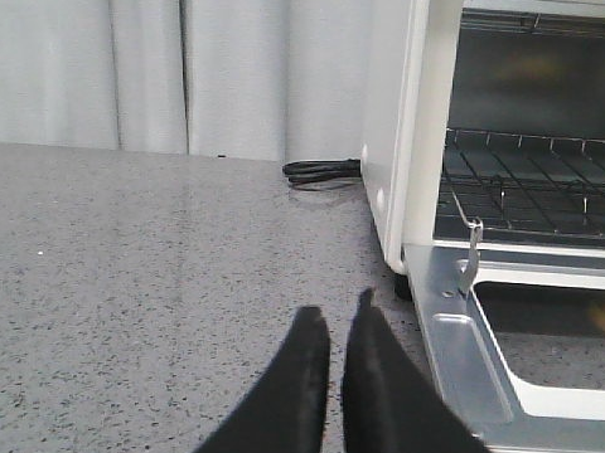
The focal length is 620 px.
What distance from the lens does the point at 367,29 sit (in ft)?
2.097

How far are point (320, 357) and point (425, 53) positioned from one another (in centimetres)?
25.6

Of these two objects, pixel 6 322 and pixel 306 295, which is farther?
pixel 306 295

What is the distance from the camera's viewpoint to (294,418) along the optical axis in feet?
0.255

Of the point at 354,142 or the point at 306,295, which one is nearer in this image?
the point at 306,295

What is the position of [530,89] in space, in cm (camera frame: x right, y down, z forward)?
(19.6, -11.8, 51.9)

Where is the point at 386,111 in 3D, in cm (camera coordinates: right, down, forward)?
(5.4, -7.5, 39.5)

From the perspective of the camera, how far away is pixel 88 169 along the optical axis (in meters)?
0.619

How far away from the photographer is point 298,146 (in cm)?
69.5

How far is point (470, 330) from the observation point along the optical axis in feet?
0.943

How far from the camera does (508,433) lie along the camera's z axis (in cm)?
22.5

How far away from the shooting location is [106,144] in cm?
68.9

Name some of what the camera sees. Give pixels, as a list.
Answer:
- black power cord [322, 169]

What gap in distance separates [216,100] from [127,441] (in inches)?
17.77

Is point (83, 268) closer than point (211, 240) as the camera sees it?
Yes

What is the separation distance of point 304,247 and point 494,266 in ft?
0.524

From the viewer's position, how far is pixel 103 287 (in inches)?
15.44

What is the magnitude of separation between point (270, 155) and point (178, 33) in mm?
160
